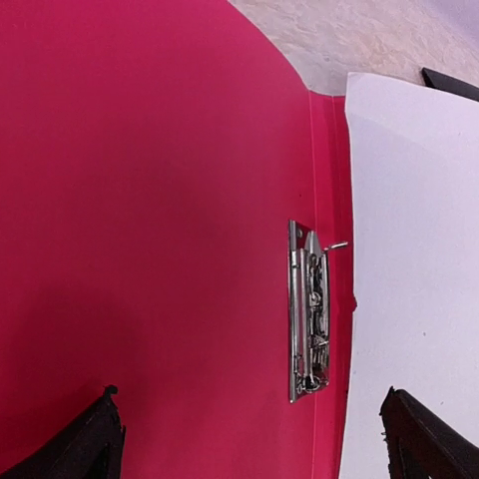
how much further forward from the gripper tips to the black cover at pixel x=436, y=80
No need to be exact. Approximately 27 cm
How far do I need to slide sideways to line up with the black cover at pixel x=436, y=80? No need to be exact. 19 cm to the right
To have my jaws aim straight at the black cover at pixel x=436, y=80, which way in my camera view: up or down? Up
